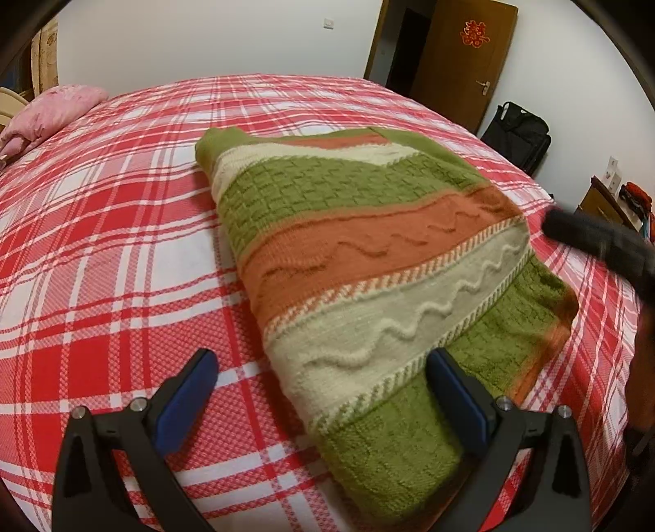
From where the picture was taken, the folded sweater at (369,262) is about 103 mm away.
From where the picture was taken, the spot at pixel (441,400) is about 85 mm away.
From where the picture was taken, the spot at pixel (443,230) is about 127 mm away.
